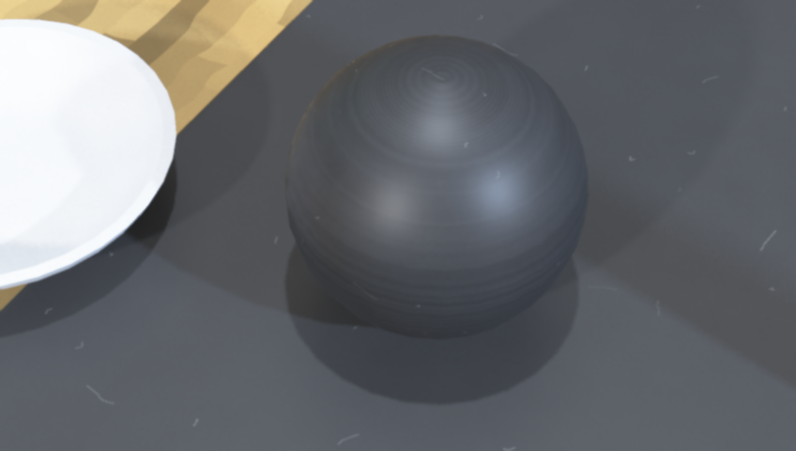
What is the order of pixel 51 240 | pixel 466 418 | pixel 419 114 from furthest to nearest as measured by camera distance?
pixel 51 240, pixel 466 418, pixel 419 114

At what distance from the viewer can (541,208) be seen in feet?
0.916

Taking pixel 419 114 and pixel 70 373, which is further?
pixel 70 373

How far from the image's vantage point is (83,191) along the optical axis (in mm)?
341

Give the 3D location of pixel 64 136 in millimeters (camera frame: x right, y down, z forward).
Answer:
(-86, -23, 353)

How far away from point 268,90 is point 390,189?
0.355ft

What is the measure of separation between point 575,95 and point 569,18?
31 mm

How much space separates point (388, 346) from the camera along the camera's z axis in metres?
0.318

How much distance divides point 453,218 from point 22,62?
0.146 m

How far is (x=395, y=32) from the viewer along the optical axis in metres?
0.388

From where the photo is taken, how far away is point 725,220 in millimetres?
344

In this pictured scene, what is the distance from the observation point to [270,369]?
0.313 meters

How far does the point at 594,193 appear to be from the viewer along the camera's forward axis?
1.147ft

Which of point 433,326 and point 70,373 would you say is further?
point 70,373

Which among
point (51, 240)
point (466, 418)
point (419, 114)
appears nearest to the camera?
point (419, 114)

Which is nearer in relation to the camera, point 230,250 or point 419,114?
point 419,114

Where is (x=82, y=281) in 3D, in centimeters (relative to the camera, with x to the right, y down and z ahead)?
(-7.5, 1.3, 32.8)

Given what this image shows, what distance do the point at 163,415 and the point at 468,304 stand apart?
0.243 ft

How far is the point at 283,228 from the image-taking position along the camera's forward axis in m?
0.340

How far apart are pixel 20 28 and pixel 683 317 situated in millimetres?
184

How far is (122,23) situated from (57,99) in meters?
0.039

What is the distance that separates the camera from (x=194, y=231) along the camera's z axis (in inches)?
13.35

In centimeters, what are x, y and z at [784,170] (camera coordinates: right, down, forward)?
(10.0, -1.4, 35.6)
